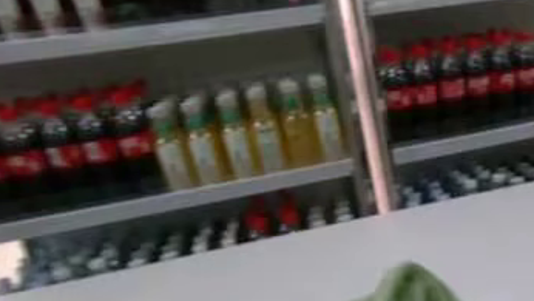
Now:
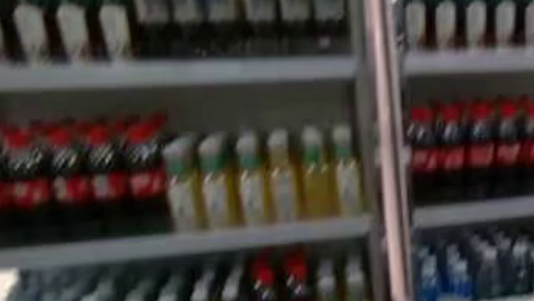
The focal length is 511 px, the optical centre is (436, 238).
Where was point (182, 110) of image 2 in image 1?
[161, 74]
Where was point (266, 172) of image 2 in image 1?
[248, 124]
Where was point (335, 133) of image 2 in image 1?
[310, 80]
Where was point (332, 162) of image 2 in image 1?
[310, 109]
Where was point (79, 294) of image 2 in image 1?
[86, 258]
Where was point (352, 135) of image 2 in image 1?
[327, 81]
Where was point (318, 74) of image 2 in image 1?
[287, 23]
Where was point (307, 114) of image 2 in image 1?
[283, 67]
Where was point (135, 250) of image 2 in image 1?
[134, 210]
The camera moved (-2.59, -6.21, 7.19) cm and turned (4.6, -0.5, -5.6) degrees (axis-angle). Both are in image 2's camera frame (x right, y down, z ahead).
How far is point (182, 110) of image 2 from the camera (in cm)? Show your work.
Match in image 1: (161, 74)
Lens distortion: small
With the camera's turn undone = (161, 74) rotated by (-4.6, 0.5, 5.6) degrees = (188, 94)
Parallax in y = 94 - 110 = -16 px
Pixels from centre = 94 - 238 = -144 px
Depth = (focal length × move down - pixels from centre × move ahead) / parallax = (511 × (-6.21) - (-144) × 7.19) / (-16) = (-3173.31 - (-1035.36)) / (-16) = -2137.95 / (-16) = 133.6 cm
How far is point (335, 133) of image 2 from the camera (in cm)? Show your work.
Match in image 1: (310, 80)
Lens distortion: small
With the camera's turn undone = (310, 80) rotated by (-4.6, 0.5, 5.6) degrees = (331, 113)
Parallax in y = 113 - 133 = -20 px
Pixels from centre = 113 - 238 = -125 px
Depth = (focal length × move down - pixels from centre × move ahead) / parallax = (511 × (-6.21) - (-125) × 7.19) / (-20) = (-3173.31 - (-898.75)) / (-20) = -2274.56 / (-20) = 113.7 cm
